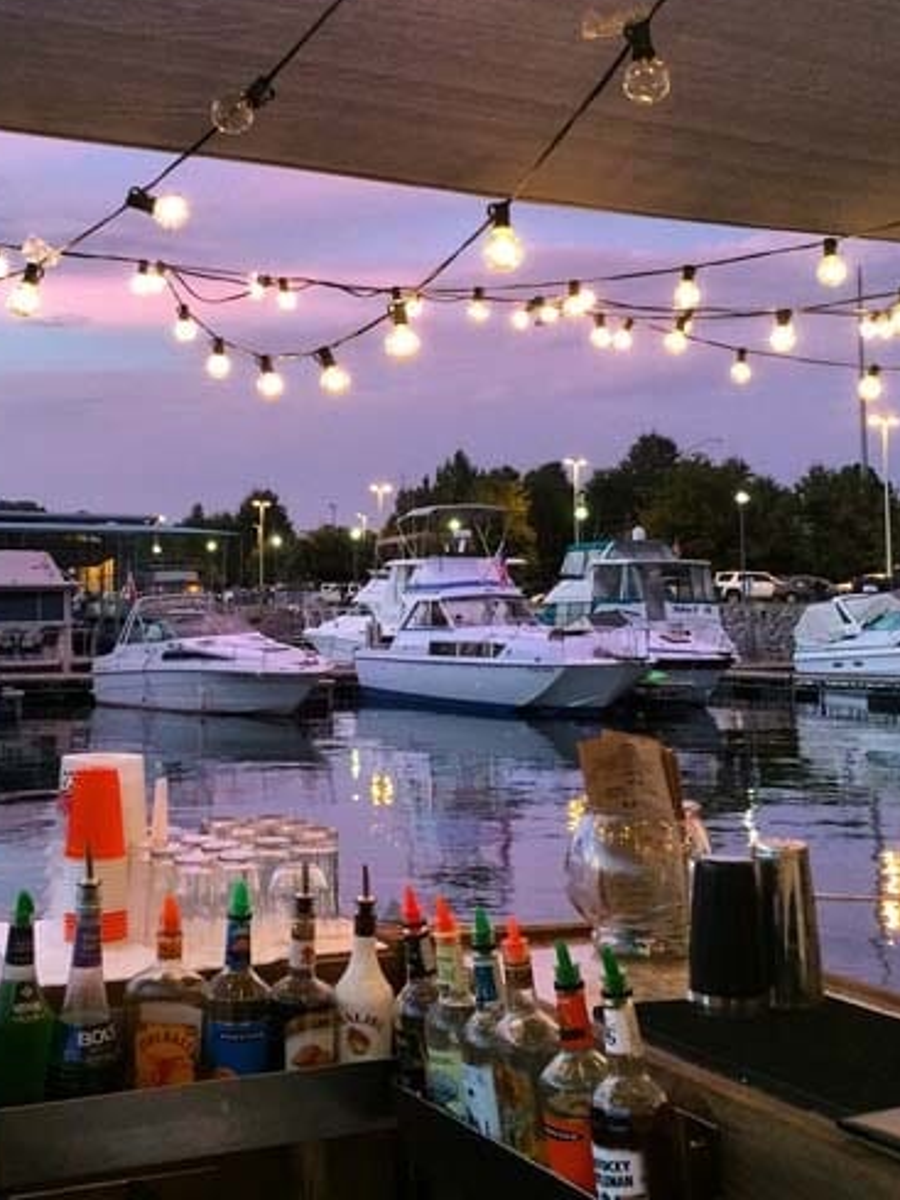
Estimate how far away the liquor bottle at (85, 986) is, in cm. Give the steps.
Endpoints: (89, 857), (72, 1098)
Physical size ~ 28.0 cm
Apparent size = sqrt((89 - 72)**2 + (1098 - 857)**2) = 242 px
Focal length ~ 1400 px
Distance = focal length * physical size / apparent size = 1400 * 28.0 / 242 = 162.0 cm
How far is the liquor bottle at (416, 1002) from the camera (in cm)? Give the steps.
Endpoints: (420, 900), (413, 1090)
Physical size ~ 22.7 cm
Apparent size = sqrt((420 - 413)**2 + (1090 - 900)**2) = 190 px
Distance = focal length * physical size / apparent size = 1400 * 22.7 / 190 = 167.3 cm
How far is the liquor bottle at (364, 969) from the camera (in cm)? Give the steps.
Endpoints: (363, 867), (377, 1061)
Physical size ~ 23.6 cm
Apparent size = sqrt((377 - 363)**2 + (1061 - 867)**2) = 195 px
Distance = focal length * physical size / apparent size = 1400 * 23.6 / 195 = 169.4 cm
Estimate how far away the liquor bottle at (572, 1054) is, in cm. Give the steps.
Endpoints: (577, 964), (558, 1177)
Physical size ~ 20.6 cm
Apparent size = sqrt((577 - 558)**2 + (1177 - 964)**2) = 214 px
Distance = focal length * physical size / apparent size = 1400 * 20.6 / 214 = 134.8 cm
